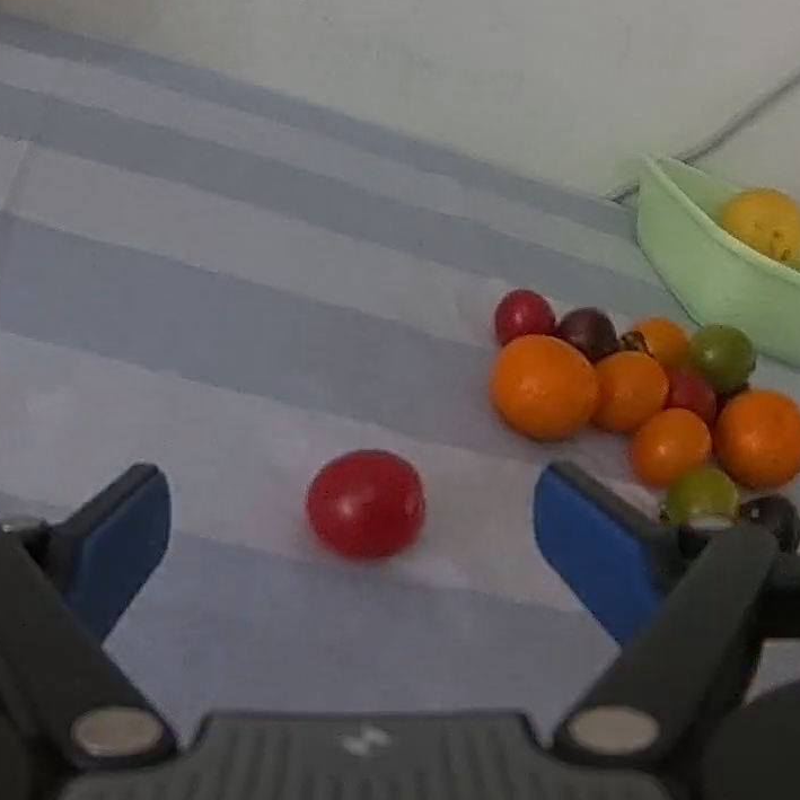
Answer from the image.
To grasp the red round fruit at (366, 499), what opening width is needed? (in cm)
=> 3.0
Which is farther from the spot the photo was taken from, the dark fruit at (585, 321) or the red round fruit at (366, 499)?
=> dark fruit
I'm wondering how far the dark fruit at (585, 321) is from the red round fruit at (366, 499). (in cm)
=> 15.1
